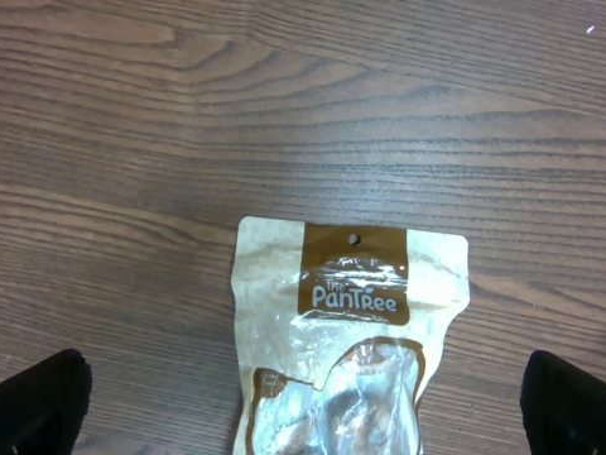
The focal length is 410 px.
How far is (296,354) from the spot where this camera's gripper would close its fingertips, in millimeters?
173

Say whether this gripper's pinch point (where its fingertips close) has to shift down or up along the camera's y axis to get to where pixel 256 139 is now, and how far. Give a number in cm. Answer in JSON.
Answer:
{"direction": "up", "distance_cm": 9.2}

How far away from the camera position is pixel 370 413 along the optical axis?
0.26m

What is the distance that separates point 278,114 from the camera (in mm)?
272

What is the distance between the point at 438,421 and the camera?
0.946ft

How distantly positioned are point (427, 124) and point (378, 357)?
0.16 metres

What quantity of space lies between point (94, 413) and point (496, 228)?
307 mm

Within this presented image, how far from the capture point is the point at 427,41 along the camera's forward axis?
272mm

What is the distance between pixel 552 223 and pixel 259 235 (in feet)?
0.66

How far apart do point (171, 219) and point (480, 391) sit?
24.6cm

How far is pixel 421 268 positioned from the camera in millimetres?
272

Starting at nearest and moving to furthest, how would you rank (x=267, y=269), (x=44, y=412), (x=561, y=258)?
(x=44, y=412), (x=267, y=269), (x=561, y=258)

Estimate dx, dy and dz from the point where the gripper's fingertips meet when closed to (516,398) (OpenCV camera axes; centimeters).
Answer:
(4.9, 0.4, -0.5)

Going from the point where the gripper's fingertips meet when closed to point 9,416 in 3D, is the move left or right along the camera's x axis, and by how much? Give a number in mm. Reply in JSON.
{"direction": "left", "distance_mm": 49}

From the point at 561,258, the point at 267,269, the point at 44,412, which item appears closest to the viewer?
the point at 44,412

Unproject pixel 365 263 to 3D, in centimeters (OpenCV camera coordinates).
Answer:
(4.1, 2.3, 26.8)

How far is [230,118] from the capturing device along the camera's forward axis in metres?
0.27

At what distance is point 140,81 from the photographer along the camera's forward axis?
10.57 inches

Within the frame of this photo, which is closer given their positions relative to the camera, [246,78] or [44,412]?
[44,412]

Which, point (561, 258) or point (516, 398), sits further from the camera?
point (561, 258)

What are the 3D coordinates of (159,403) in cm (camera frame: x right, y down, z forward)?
(-10.0, 12.2, 28.2)

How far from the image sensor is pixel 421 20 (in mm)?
271

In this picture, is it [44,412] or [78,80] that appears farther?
[78,80]

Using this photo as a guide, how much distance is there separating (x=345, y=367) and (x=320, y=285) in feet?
0.18

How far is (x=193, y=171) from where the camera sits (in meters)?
0.27

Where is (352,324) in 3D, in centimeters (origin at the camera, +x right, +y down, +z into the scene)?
(3.1, 6.0, 25.4)

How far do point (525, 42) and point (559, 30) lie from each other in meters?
0.02
